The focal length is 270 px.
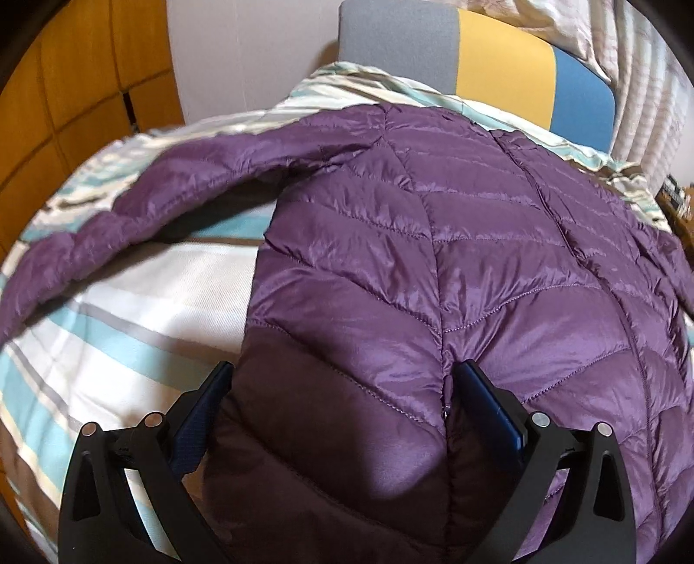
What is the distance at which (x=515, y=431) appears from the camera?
61 mm

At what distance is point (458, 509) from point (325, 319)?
9.1cm

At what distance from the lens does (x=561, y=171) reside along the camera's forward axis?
249mm

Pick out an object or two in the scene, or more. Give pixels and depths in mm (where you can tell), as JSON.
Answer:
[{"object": "striped bedcover", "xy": [130, 313], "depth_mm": 127}, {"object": "colour-blocked cushion", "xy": [499, 74]}]

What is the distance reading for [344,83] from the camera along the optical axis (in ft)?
1.808

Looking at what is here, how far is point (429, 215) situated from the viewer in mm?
153

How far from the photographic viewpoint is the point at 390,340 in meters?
0.102

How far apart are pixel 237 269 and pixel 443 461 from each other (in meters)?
0.141

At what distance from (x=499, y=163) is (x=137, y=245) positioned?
34.5 centimetres

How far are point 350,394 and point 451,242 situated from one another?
99mm

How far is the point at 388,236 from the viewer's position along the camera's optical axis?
0.458 ft

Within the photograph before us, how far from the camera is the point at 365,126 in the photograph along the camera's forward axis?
231 mm

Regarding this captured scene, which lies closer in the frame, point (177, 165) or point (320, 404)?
point (320, 404)

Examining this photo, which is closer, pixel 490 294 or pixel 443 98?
pixel 490 294

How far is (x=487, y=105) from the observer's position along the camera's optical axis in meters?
0.626

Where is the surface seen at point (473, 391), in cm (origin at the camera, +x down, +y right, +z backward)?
(3.6, 4.6, -8.5)

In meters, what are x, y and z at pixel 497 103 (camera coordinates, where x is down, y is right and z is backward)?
(-0.624, 0.499, -0.623)
